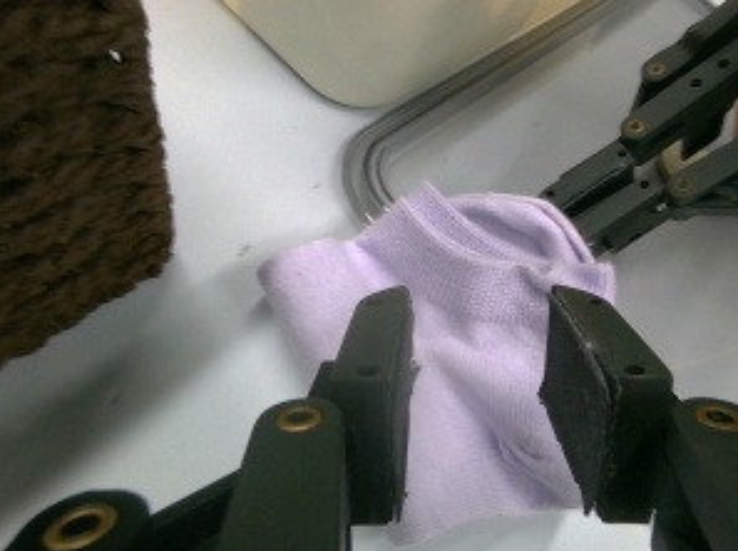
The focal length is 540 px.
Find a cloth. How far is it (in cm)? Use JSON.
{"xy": [480, 251], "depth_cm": 15.0}
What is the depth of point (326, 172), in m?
0.187
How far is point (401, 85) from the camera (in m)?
0.200
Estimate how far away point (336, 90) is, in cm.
19.4
